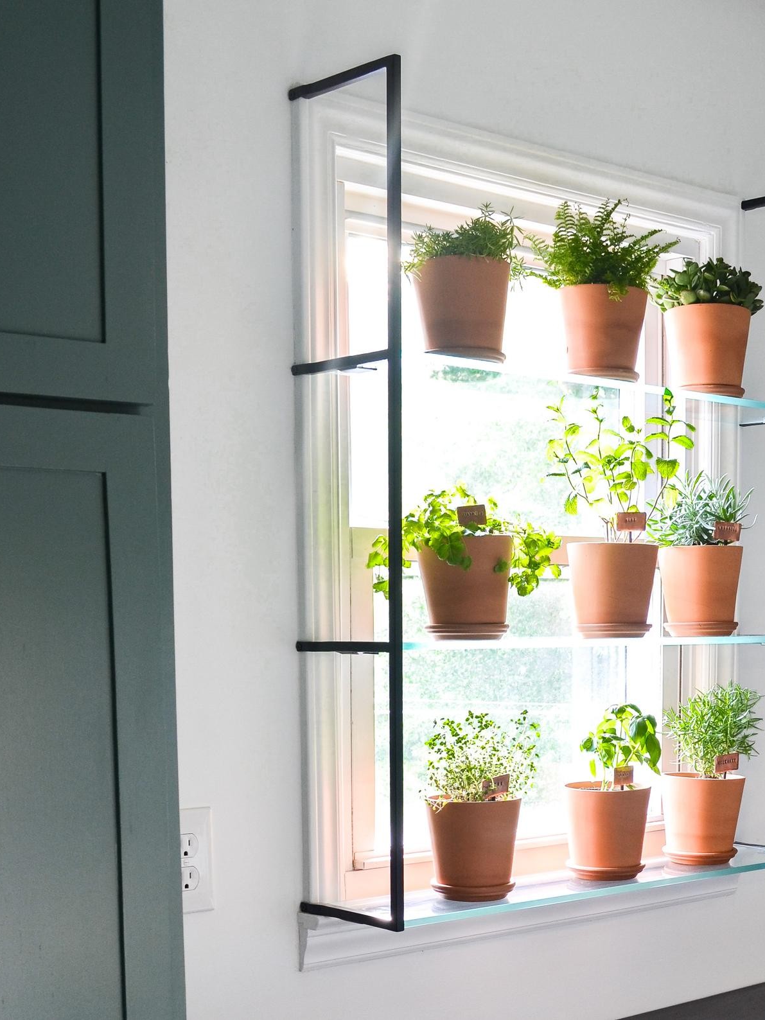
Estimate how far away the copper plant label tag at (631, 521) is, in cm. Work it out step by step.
Opposite edges: (615, 522), (647, 520)
True span ≈ 4.9 cm
Span in pixels = √((647 - 615)² + (522 - 520)²) = 32 px
Focal length ≈ 1160 px
Distance from the camera = focal length × true span / span in pixels = 1160 × 4.9 / 32 = 177.6 cm
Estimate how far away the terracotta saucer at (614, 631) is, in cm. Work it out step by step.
Opposite edges: (578, 631), (649, 630)
True span ≈ 10.8 cm
Span in pixels = √((649 - 578)² + (631 - 630)²) = 71 px
Distance from the camera = focal length × true span / span in pixels = 1160 × 10.8 / 71 = 176.5 cm
